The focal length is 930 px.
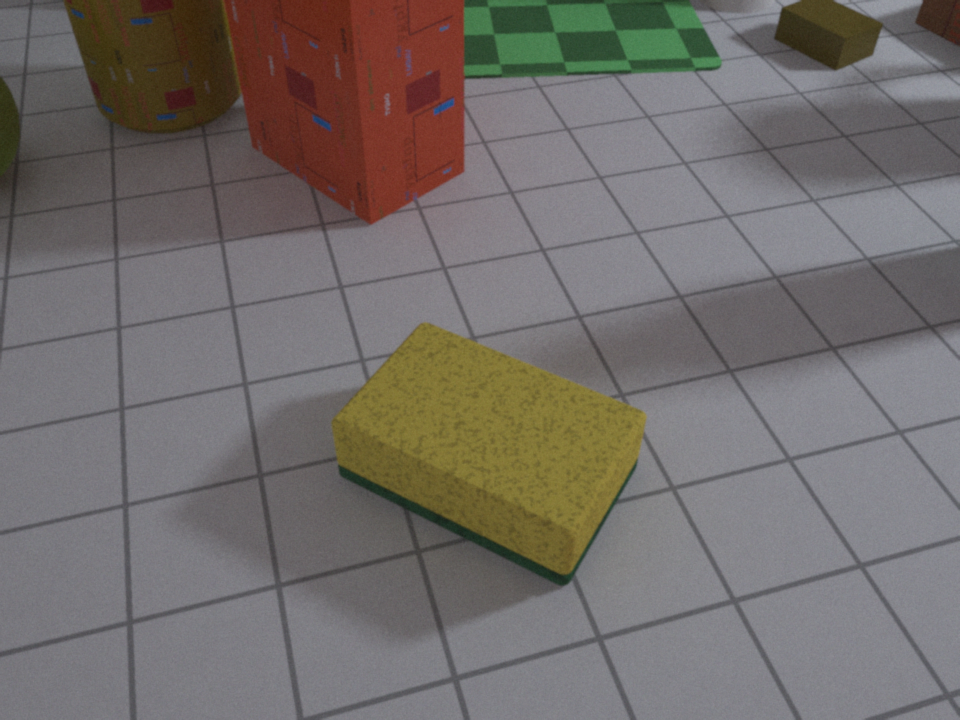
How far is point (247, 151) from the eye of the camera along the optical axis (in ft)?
1.598

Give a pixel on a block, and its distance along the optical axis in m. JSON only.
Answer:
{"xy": [828, 32], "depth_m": 0.546}

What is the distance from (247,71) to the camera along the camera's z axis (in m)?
0.451

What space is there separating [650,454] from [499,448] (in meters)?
0.069

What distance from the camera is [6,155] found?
44.1 cm

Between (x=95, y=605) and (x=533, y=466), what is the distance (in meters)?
0.149

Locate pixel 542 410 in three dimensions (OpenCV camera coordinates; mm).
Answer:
(22, 17, 321)

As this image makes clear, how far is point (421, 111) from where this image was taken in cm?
42.7

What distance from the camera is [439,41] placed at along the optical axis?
1.353 feet

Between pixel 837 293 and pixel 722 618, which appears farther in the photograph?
pixel 837 293

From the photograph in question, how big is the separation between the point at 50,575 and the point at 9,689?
3.9 centimetres

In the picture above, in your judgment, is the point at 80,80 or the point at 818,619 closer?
the point at 818,619

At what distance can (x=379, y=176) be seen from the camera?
1.408 feet

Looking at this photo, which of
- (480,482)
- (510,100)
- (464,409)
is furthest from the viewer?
(510,100)

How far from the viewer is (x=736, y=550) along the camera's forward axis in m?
0.318

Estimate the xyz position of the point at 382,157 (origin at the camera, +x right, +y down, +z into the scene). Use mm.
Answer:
(-45, -93, 424)

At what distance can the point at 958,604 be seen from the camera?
0.304 meters

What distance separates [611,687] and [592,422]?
86 millimetres
